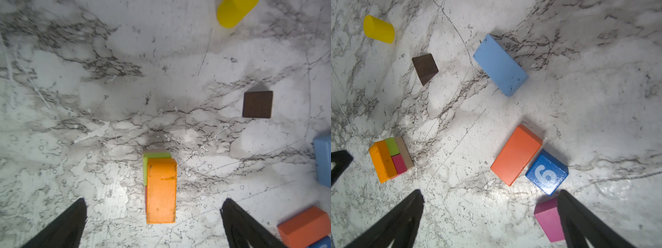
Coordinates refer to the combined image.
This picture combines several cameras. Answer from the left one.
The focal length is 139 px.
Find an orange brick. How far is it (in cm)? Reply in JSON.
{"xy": [161, 191], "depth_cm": 13.3}
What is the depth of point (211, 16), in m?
0.164
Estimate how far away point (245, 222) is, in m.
0.071
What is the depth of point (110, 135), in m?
0.169
